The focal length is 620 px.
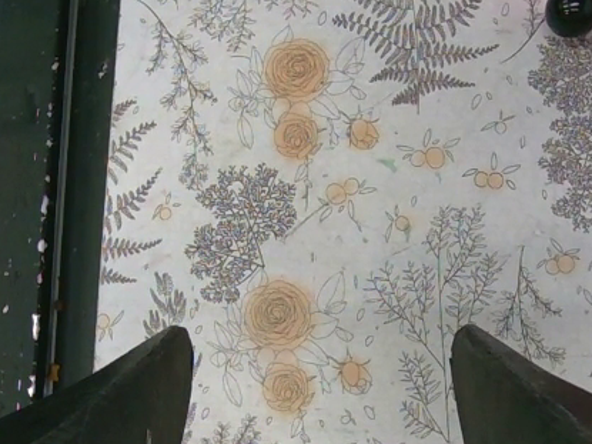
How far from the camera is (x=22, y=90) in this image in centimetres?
39.9

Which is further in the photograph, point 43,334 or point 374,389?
point 43,334

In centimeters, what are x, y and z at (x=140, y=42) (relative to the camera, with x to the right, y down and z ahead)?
(-9.6, -11.1, 39.6)

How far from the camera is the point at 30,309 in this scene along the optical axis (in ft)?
1.221

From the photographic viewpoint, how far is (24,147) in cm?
39.2

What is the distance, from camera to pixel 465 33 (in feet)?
1.215

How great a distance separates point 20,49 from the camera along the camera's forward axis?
0.404 m

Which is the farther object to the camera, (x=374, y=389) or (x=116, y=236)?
(x=116, y=236)

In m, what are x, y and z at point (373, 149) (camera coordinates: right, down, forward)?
(0.045, -0.042, 0.364)

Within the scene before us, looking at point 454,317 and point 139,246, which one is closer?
point 454,317

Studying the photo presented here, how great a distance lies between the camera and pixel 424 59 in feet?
1.216

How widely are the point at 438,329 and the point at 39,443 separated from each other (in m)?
0.287

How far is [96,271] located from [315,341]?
139 millimetres

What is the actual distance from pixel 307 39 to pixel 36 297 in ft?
0.739

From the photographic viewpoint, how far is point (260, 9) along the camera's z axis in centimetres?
39.0

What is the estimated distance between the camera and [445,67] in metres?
0.368

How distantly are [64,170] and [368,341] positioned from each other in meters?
0.213

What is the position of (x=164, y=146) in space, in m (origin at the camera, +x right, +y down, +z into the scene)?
(-0.079, -0.045, 0.381)

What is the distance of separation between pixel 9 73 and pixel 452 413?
0.340 m

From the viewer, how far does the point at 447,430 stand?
0.330 metres

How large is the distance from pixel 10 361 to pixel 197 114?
18.5cm
